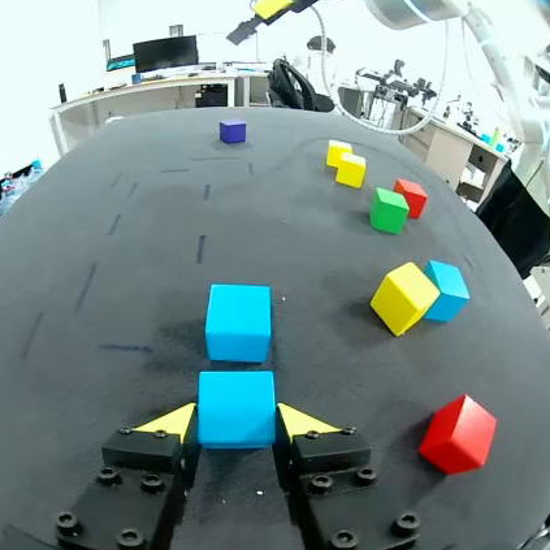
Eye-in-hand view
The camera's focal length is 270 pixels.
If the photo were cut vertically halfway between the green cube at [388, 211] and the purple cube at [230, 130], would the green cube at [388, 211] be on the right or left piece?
right
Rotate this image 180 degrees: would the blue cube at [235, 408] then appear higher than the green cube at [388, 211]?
yes
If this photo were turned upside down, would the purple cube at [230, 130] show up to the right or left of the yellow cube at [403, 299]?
right
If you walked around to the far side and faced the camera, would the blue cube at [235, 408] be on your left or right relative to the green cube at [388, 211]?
right
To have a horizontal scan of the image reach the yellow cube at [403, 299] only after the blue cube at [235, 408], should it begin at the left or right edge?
left
